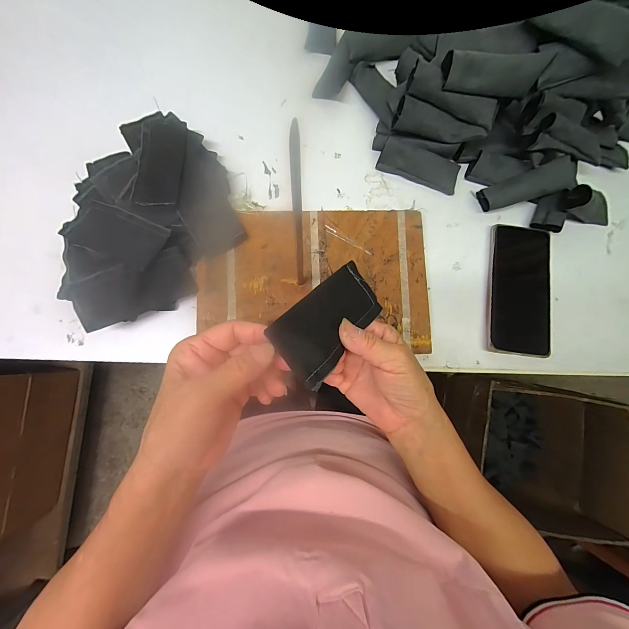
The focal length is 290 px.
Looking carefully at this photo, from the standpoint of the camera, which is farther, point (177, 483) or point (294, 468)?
point (294, 468)

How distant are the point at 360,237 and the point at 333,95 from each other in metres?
0.200

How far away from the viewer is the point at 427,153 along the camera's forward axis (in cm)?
36.4

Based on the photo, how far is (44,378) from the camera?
762mm

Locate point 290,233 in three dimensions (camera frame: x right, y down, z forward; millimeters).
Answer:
(-29, -98, 354)

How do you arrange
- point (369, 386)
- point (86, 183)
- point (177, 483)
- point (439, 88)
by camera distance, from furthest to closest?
point (86, 183) > point (439, 88) > point (369, 386) > point (177, 483)

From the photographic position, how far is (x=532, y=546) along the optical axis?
241mm

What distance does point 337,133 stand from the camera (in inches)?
15.17

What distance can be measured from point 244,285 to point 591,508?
983mm

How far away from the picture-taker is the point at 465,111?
0.328 metres

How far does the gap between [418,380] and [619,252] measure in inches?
14.77

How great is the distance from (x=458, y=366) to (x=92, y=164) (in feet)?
1.682

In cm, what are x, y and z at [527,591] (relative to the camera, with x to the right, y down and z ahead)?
(16.2, 21.0, 22.3)

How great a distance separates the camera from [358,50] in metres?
0.370

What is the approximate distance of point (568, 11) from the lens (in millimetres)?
282

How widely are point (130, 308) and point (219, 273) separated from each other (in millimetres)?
99

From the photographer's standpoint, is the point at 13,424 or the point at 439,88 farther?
the point at 13,424

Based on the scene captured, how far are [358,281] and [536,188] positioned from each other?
0.271 m

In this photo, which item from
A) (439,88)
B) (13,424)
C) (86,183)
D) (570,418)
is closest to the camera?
(439,88)

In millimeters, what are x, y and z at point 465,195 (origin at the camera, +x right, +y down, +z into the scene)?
(198, -156, 386)

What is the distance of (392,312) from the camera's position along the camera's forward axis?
349 millimetres

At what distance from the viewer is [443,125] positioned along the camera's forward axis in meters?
0.339

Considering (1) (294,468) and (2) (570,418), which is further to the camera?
(2) (570,418)
